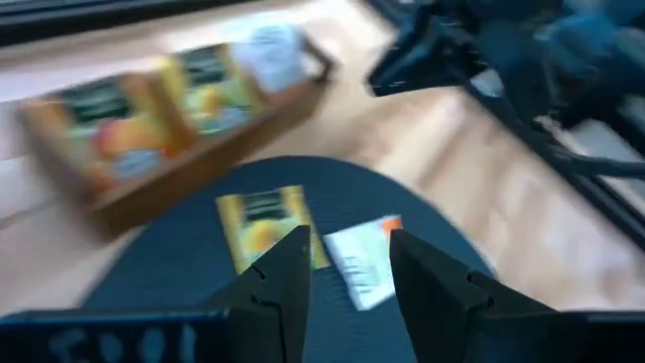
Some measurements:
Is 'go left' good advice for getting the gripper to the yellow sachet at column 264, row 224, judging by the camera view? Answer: yes
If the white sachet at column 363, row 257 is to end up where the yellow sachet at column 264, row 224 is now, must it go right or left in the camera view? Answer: left
